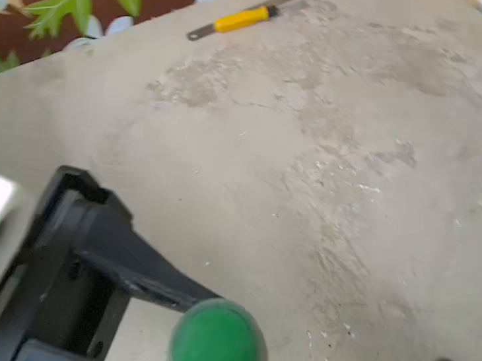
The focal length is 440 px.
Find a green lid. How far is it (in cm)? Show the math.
Location: (218, 342)
Edges: (169, 356), (265, 356)
Size in pixels = 265 - 169 = 96 px
True size ~ 3.3 cm
Depth = focal length * true size / size in pixels = 440 * 3.3 / 96 = 15.1 cm
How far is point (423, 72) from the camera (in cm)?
54.8
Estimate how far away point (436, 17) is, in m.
0.615
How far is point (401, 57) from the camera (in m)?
0.565
